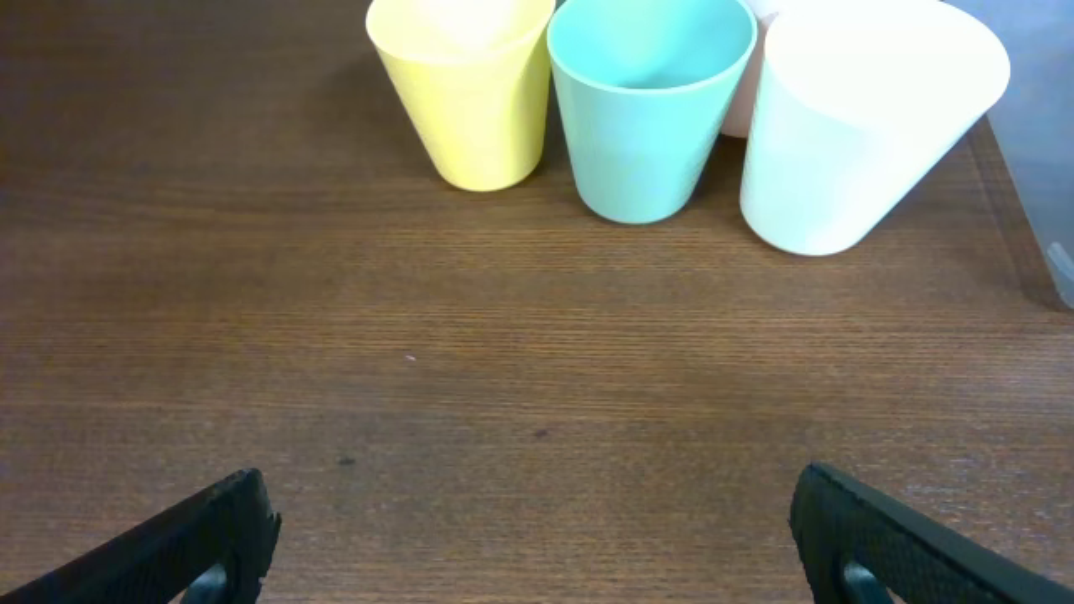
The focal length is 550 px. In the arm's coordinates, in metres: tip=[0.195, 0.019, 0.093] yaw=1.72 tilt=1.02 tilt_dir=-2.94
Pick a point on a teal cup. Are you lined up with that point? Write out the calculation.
Teal cup: pixel (650, 56)
Where the gripper would land, going straight down: (560, 570)
Offset right in the picture ≈ 0.046 m
Offset up in the picture ≈ 0.203 m
Picture right, in the arm's axes = (cos(yaw), sin(yaw)) = (cos(1.72), sin(1.72)) = (-0.149, 0.989)
Picture up, in the arm's axes = (-sin(yaw), cos(yaw)) = (-0.989, -0.149)
Move = offset right * picture right + offset up * picture up = 0.046 * (-0.149, 0.989) + 0.203 * (-0.989, -0.149) = (-0.208, 0.015) m
Target = tip + move = (0.195, 0.019) + (-0.208, 0.015) = (-0.013, 0.034) m
Length of the move = sqrt((-0.208)^2 + 0.015^2) = 0.209 m
Lined up (within 0.02 m)? 0.209 >= 0.02, so no
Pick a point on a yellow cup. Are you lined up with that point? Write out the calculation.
Yellow cup: pixel (490, 124)
Where the gripper would land, going straight down: (560, 570)
Offset right in the picture ≈ -0.026 m
Offset up in the picture ≈ 0.169 m
Picture right, in the arm's axes = (cos(yaw), sin(yaw)) = (cos(1.72), sin(1.72)) = (-0.149, 0.989)
Picture up, in the arm's axes = (-sin(yaw), cos(yaw)) = (-0.989, -0.149)
Move = offset right * picture right + offset up * picture up = -0.026 * (-0.149, 0.989) + 0.169 * (-0.989, -0.149) = (-0.163, -0.051) m
Target = tip + move = (0.195, 0.019) + (-0.163, -0.051) = (0.032, -0.032) m
Length of the move = sqrt((-0.163)^2 + (-0.051)^2) = 0.171 m
Lined up (within 0.02 m)? 0.171 >= 0.02, so no
